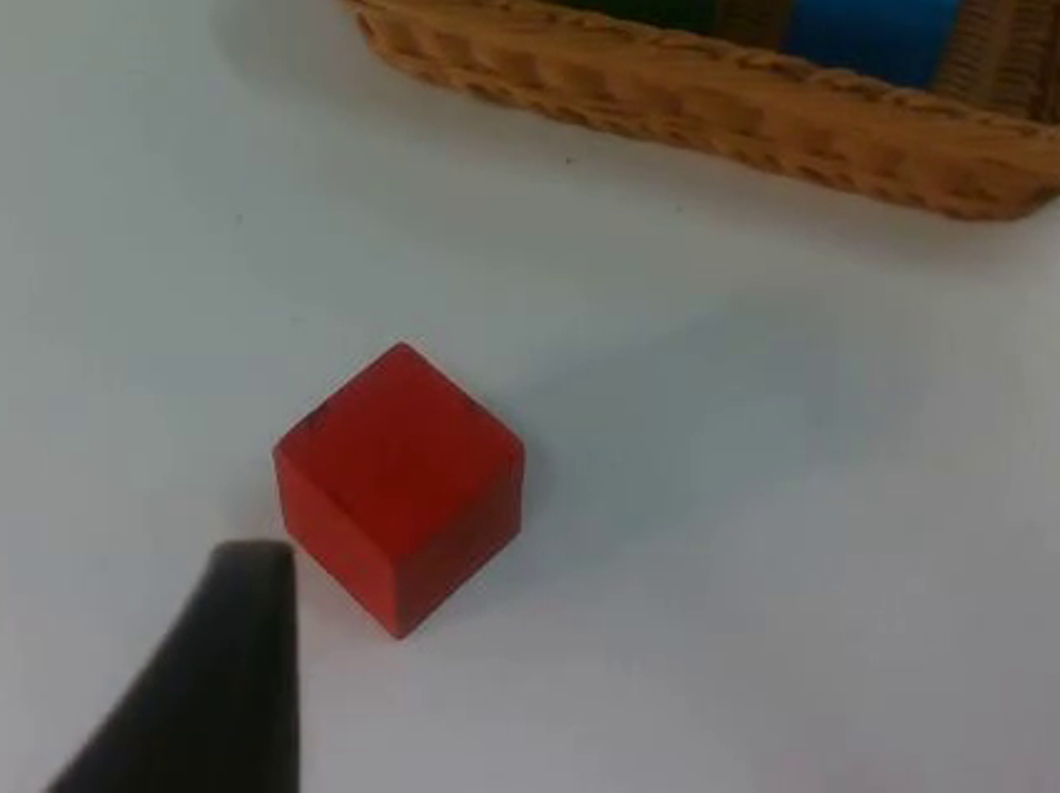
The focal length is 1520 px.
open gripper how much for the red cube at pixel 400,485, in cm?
6 centimetres
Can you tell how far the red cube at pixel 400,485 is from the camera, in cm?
40 centimetres
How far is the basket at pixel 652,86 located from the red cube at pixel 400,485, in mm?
175 millimetres
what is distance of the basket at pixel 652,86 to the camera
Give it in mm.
499 millimetres
